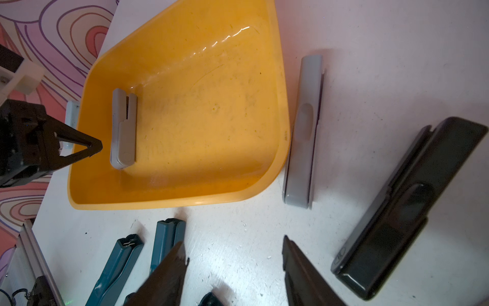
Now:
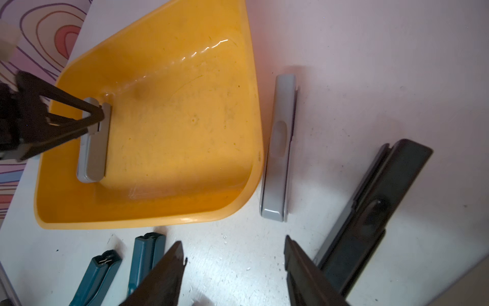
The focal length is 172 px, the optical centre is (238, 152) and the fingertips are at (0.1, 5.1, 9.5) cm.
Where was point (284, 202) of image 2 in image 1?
[309, 189]
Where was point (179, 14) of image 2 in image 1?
[202, 3]
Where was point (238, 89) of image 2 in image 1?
[260, 76]
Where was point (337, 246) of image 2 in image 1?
[368, 236]
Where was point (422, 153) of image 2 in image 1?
[474, 132]
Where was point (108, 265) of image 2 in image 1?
[132, 247]
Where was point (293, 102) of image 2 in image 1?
[320, 85]
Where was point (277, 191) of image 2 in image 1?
[302, 178]
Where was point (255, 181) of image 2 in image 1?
[279, 165]
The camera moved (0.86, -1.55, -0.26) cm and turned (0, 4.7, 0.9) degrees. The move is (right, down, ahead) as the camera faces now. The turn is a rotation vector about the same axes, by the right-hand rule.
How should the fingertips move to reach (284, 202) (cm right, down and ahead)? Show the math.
Same point in image 1: (309, 189)
Lens distortion: small
With the camera's turn undone = (309, 189) rotated by (0, -4.7, -0.9) degrees = (294, 187)
Disparity in y = 187 - 202 = -15 px
Pixels from centre = 187 - 152 = 35 px
Depth = (focal length * move down - pixels from centre * move ahead) / disparity = (172 * (-1.55) - 35 * (-0.26)) / (-15) = (-266.6 - (-9.1)) / (-15) = -257.5 / (-15) = 17.2 cm
Right of the camera: about 4.6 cm
Down from the camera: about 4.6 cm
Offset = (right, down, depth) - fingertips = (4.6, 4.6, 17.2) - (0.1, 5.1, 9.5) = (4.5, -0.5, 7.7) cm
Between the fingers? no
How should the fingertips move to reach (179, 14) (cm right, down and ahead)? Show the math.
Same point in image 1: (202, 3)
Lens distortion: small, but non-square pixels can throw off triangulation
Estimated depth: about 22.6 cm
Right of the camera: about -7.8 cm
Down from the camera: about -17.0 cm
Offset = (right, down, depth) - fingertips = (-7.8, -17.0, 22.6) - (0.1, 5.1, 9.5) = (-7.9, -22.1, 13.1) cm
Between the fingers? no
